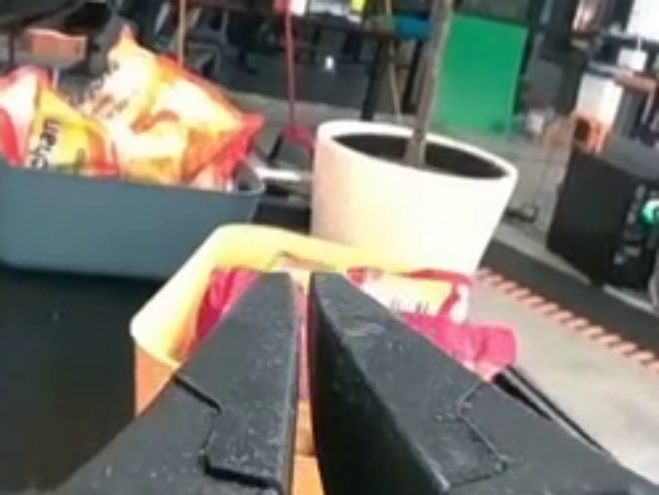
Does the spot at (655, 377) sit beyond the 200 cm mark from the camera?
Yes

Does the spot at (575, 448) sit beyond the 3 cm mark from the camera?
Yes

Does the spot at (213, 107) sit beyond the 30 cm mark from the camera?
Yes

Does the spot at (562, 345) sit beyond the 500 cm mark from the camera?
No

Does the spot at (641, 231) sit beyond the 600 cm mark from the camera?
No

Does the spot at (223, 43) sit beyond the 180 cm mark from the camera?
Yes

